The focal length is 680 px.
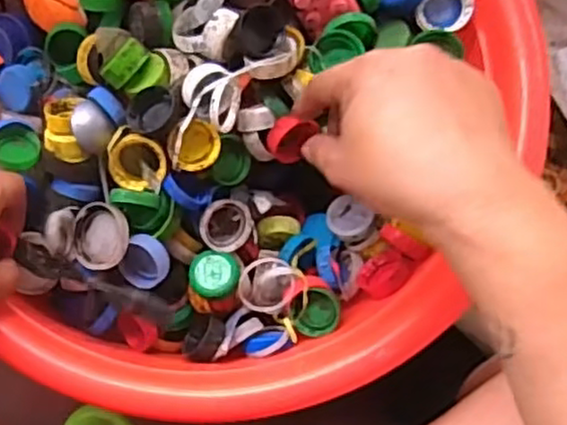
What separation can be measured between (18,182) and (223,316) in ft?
0.497

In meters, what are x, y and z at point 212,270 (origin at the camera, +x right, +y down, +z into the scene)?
(-0.045, 0.035, 0.416)

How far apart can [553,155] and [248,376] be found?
0.456 m

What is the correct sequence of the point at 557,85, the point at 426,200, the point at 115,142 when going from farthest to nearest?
the point at 557,85, the point at 115,142, the point at 426,200

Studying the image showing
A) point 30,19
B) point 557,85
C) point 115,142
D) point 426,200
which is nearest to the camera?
point 426,200

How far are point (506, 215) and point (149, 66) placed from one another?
0.211 meters

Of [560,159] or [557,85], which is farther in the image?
[560,159]

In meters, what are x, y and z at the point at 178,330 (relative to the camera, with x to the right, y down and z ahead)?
(-0.068, 0.075, 0.430)

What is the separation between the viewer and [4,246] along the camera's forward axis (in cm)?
37.1

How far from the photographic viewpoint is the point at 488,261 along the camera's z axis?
0.315 m

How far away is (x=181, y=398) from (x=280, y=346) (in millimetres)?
77

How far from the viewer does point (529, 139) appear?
17.22 inches

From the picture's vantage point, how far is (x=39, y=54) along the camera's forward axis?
42.9cm

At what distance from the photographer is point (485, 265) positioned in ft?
1.036

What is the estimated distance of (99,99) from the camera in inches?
15.86

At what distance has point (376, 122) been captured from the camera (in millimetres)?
335

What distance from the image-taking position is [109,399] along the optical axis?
1.193 ft

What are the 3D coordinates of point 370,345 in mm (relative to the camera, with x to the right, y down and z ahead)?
(43, 73, 394)

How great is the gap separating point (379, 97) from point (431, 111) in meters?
0.023

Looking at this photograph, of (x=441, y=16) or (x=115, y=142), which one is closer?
(x=115, y=142)

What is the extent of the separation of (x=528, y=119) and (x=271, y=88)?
144 mm

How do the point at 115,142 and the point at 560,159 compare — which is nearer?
the point at 115,142

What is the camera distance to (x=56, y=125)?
396mm
